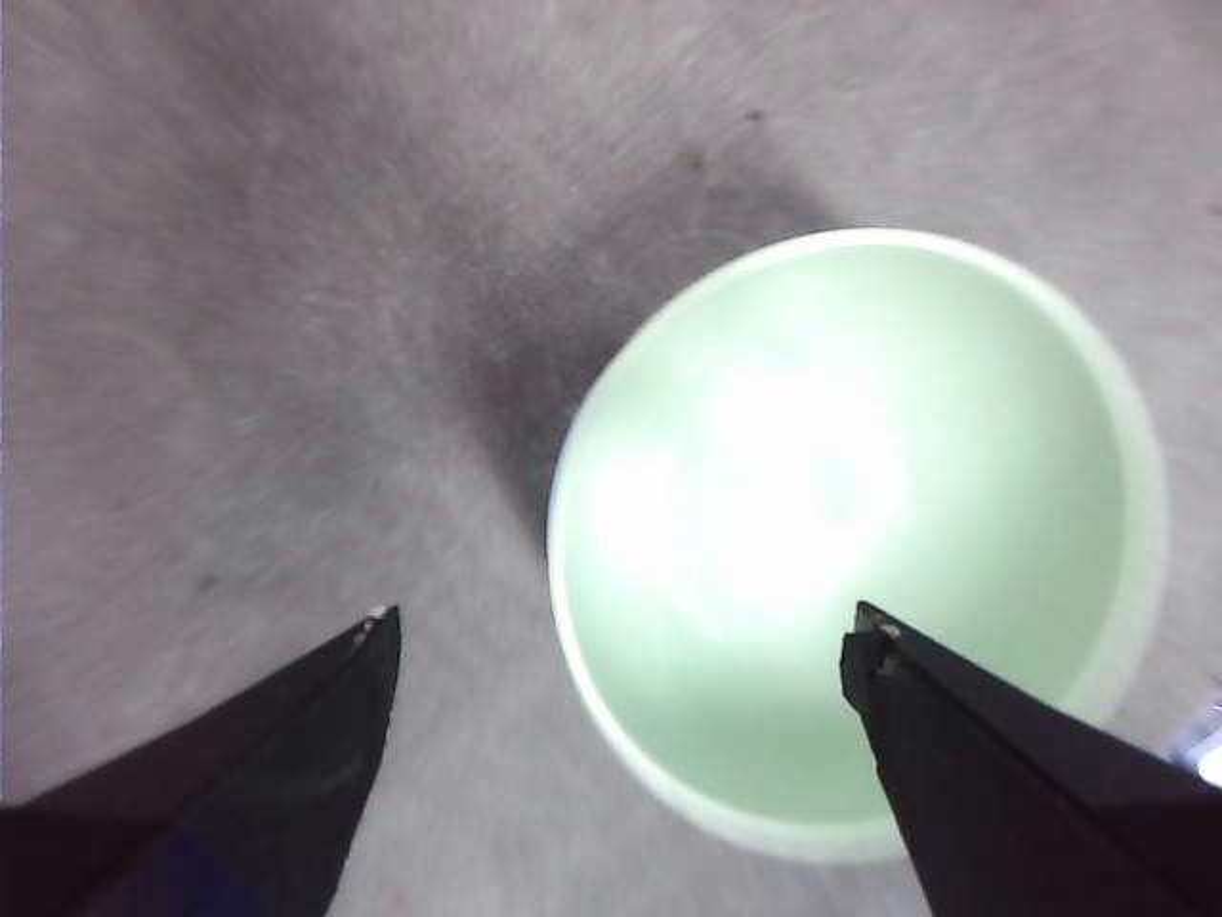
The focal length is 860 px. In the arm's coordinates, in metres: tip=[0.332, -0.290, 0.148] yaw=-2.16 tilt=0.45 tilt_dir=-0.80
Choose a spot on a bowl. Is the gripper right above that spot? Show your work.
Bowl: pixel (875, 415)
Where the gripper would land: (581, 581)
Error right in the image: about 0.089 m
Error up in the image: about 0.051 m
Image right, in the arm's axes = (cos(yaw), sin(yaw)) = (cos(-2.16), sin(-2.16)) = (-0.556, -0.831)
Image up, in the arm's axes = (-sin(yaw), cos(yaw)) = (0.831, -0.556)
Move = error right * image right + error up * image up = 0.089 * (-0.556, -0.831) + 0.051 * (0.831, -0.556) = (-0.007, -0.102) m
Goal = tip + move = (0.332, -0.290) + (-0.007, -0.102) = (0.325, -0.392) m
Distance to move = sqrt((-0.007)^2 + (-0.102)^2) = 0.102 m
Lined up (within 0.02 m)? 0.102 >= 0.02, so no
